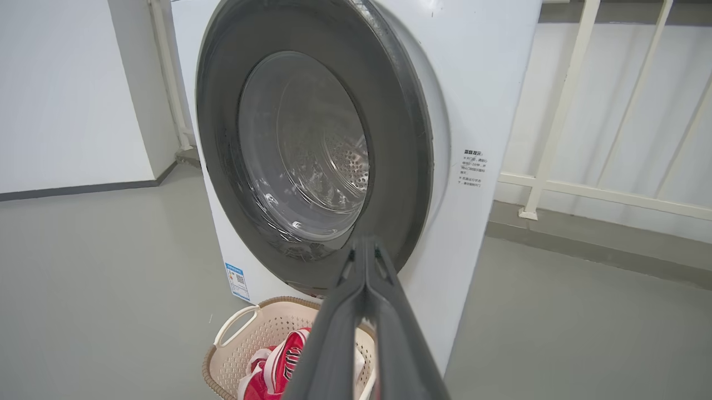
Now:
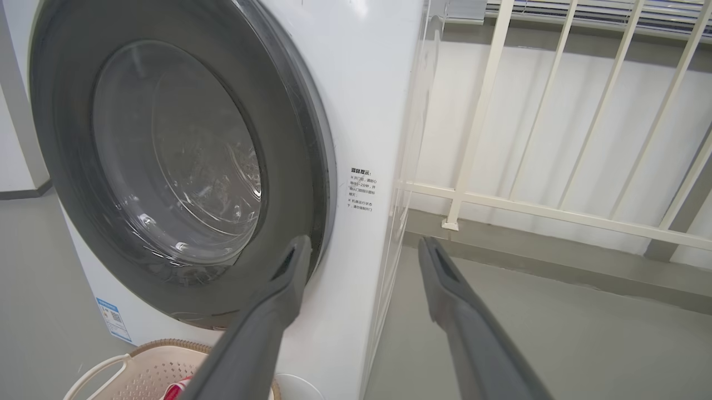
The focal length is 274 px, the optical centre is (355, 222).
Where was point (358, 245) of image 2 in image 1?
[464, 217]
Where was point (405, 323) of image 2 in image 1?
[483, 306]
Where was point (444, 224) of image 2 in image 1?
[521, 213]
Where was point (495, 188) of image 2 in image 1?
[580, 176]
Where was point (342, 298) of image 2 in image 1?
[443, 265]
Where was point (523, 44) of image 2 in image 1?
[616, 20]
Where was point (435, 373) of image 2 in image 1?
[515, 353]
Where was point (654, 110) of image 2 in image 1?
out of view
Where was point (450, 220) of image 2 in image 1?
[529, 209]
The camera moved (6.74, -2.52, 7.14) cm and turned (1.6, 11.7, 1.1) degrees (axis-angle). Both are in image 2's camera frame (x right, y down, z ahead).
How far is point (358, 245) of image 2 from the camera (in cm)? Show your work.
Same point in image 1: (464, 217)
Lens distortion: small
With the camera's turn undone = (464, 217) rotated by (-1.6, -11.7, -1.1) degrees = (403, 223)
Parallax in x = 403 - 358 = 45 px
Pixels from centre = 403 - 355 = 48 px
Depth = (focal length * move right - pixels from centre * move ahead) / parallax = (274 * 6.74 - 48 * 7.14) / 45 = (1846.76 - 342.72) / 45 = 1504.04 / 45 = 33.4 cm
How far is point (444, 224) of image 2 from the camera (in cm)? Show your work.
Same point in image 1: (521, 213)
Lens distortion: small
With the camera's turn undone = (521, 213) rotated by (-1.6, -11.7, -1.1) degrees = (452, 219)
Parallax in x = 452 - 444 = 8 px, too small to triangulate
Depth by eye ~ 122.9 cm
